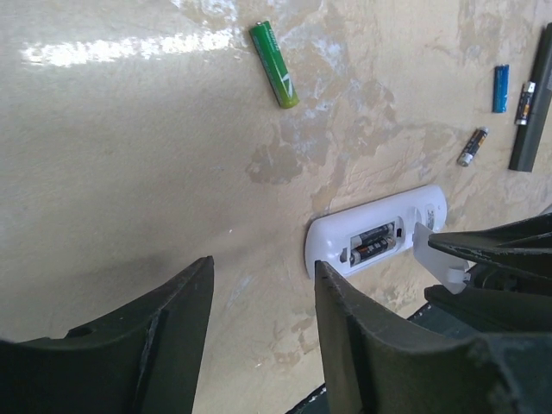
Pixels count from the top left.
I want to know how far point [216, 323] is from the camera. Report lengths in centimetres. 19.5 centimetres.
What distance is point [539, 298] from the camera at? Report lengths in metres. 0.177 metres.
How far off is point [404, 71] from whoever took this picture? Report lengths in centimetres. 23.9 centimetres.
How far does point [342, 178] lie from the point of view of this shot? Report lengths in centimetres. 22.7 centimetres.
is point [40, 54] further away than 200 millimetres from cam No.
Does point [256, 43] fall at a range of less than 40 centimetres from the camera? Yes.
